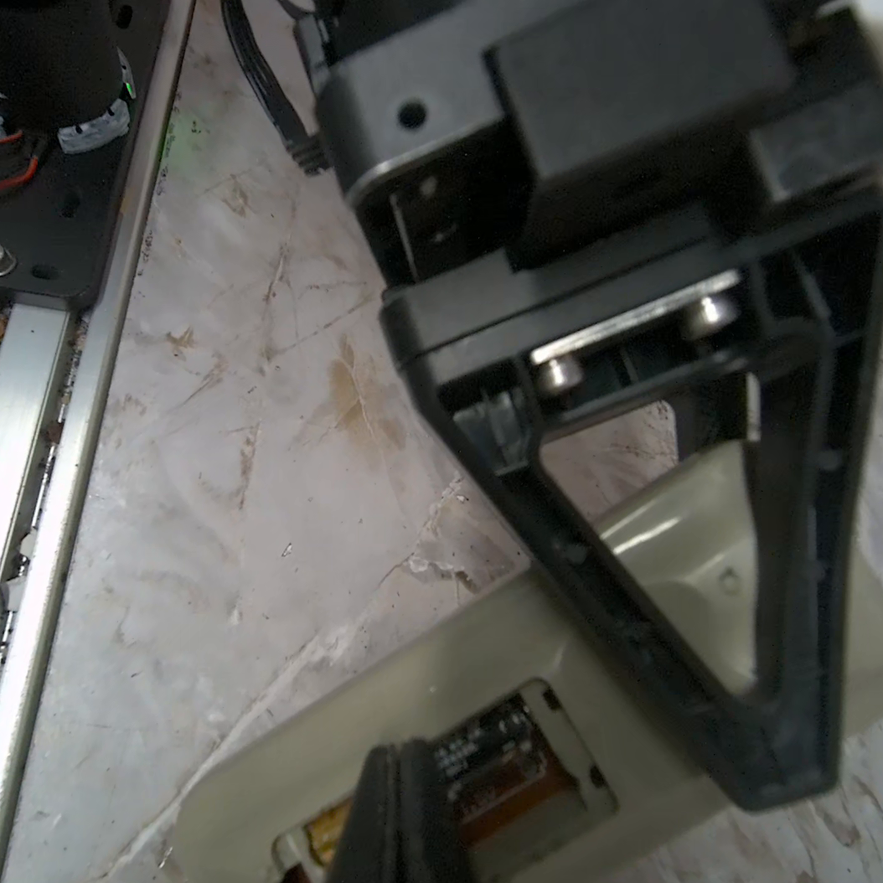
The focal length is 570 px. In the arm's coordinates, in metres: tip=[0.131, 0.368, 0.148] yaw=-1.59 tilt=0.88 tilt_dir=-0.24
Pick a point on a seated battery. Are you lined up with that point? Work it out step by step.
Seated battery: pixel (498, 767)
Spot straight below the gripper: (306, 729)
Offset right in the picture ≈ 0.019 m
Offset up in the picture ≈ 0.000 m
Picture right, in the arm's axes = (cos(yaw), sin(yaw)) = (cos(-1.59), sin(-1.59)) = (-0.019, -1.000)
Picture up, in the arm's axes = (-sin(yaw), cos(yaw)) = (1.000, -0.019)
Move = offset right × picture right + offset up × picture up = 0.019 × (-0.019, -1.000) + 0.000 × (1.000, -0.019) = (0.000, -0.019) m
New position = tip + move = (0.131, 0.368) + (0.000, -0.019) = (0.131, 0.349) m
Length of the move = √(0.000² + (-0.019)²) = 0.019 m
Lined up (within 0.02 m)? 0.019 < 0.02, so yes
